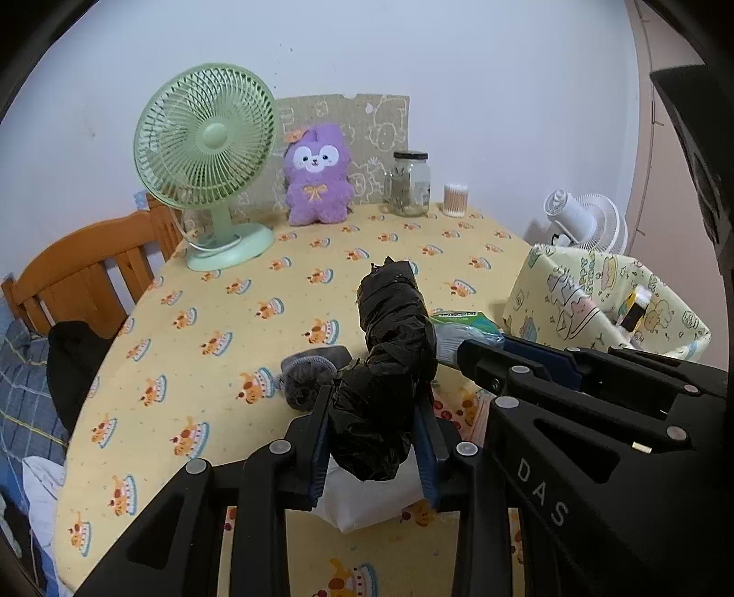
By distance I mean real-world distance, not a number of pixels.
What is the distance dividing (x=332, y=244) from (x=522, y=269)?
0.312m

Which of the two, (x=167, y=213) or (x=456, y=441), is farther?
(x=167, y=213)

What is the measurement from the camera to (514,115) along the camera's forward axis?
55.1 centimetres

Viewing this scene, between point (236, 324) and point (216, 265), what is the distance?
0.177 meters

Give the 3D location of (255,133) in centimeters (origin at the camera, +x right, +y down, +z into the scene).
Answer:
(-16.3, -26.8, 31.4)

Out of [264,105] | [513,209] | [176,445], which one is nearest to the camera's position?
[176,445]

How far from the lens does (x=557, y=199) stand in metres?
0.602

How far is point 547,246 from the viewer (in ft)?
0.712

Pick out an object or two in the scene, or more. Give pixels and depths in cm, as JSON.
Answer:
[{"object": "crumpled black plastic bag roll", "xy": [390, 363], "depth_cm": 10.8}]

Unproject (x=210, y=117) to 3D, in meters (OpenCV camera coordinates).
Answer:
(-0.204, -0.261, 0.248)

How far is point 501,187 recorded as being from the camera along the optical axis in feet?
2.259

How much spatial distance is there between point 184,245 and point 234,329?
1.194 ft

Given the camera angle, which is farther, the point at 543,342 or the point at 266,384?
the point at 266,384

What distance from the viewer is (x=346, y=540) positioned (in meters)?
0.133

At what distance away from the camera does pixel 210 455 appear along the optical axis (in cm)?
17.3

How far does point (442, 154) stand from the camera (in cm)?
60.4

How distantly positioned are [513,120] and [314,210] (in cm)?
61.0

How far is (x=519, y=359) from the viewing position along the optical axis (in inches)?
3.76
